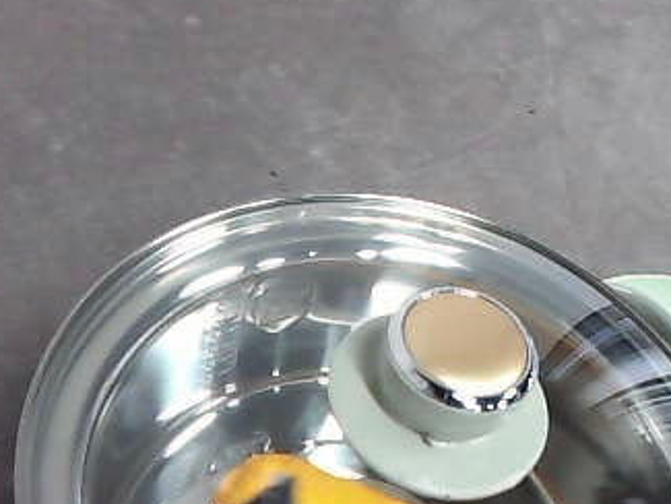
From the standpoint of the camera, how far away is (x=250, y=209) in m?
0.370

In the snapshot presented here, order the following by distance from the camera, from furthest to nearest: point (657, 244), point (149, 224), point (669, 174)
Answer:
point (669, 174), point (657, 244), point (149, 224)

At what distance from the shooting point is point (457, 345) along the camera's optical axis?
27.1cm

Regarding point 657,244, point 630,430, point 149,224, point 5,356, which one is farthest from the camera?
point 657,244

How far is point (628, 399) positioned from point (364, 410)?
133 millimetres

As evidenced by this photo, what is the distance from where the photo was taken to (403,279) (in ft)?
1.262

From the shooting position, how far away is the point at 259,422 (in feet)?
1.217

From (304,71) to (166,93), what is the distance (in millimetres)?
104

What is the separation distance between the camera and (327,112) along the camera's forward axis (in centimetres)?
65.4

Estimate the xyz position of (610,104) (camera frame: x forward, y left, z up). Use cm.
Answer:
(73.8, -21.8, 11.8)

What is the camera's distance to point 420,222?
0.385 meters

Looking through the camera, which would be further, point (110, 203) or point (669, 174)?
point (669, 174)

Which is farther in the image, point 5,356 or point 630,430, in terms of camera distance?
point 5,356

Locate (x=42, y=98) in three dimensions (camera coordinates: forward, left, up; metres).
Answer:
(0.603, 0.175, 0.092)

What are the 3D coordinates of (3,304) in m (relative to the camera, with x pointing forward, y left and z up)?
(0.488, 0.163, -0.027)

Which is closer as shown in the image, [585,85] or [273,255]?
[273,255]

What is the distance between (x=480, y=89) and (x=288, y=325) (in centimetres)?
39.0

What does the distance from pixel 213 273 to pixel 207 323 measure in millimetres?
19

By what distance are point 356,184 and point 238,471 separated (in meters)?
0.301

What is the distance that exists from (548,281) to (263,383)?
0.122 meters

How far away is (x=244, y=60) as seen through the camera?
675 millimetres

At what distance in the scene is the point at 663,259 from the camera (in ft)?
2.027

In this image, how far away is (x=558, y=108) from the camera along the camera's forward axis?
2.360 ft
